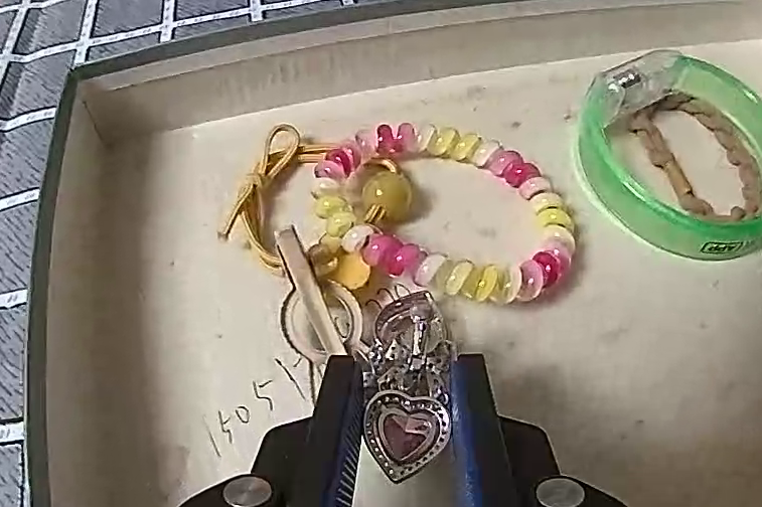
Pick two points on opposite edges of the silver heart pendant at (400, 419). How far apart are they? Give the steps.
True span ≈ 1.8 cm
Edge pixels: (379, 392), (431, 460)
Span in the image = √((431 − 379)² + (460 − 392)²) = 86 px
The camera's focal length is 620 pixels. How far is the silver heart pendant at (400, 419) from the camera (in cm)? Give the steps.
Distance from the camera = focal length × true span ÷ span in the image = 620 × 1.8 ÷ 86 = 13.0 cm
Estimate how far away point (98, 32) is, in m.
0.241
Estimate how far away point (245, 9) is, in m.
0.252
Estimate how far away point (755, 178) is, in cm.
18.3
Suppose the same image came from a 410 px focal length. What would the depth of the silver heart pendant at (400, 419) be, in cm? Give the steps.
Distance from the camera = focal length × true span ÷ span in the image = 410 × 1.8 ÷ 86 = 8.6 cm
